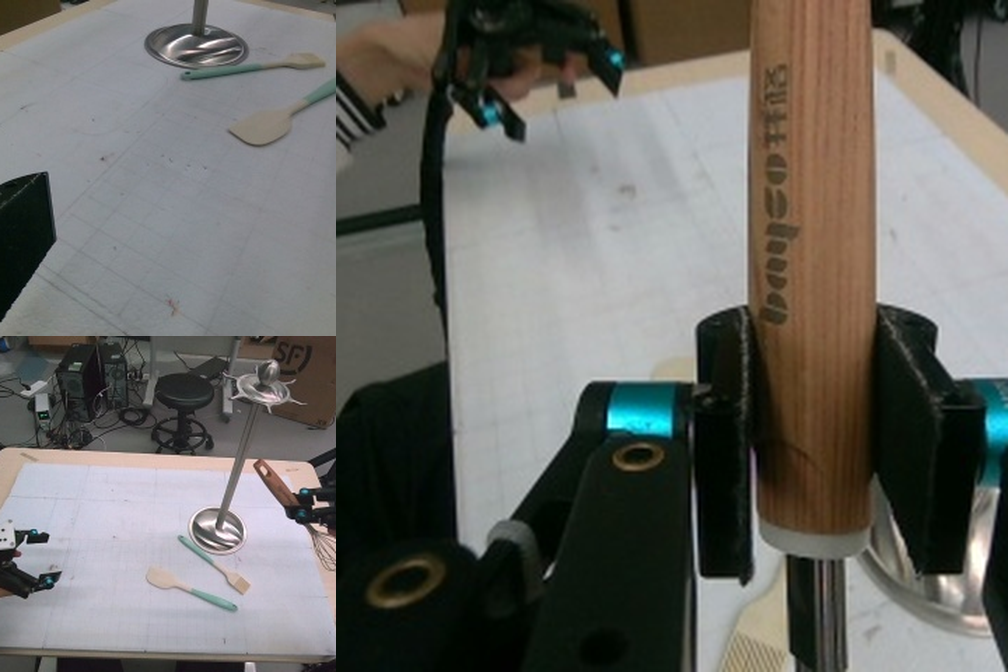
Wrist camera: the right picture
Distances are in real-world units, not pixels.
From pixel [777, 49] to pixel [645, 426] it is 2.4 in.
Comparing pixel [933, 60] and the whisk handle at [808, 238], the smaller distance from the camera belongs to the whisk handle at [808, 238].
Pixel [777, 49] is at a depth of 3.7 in.
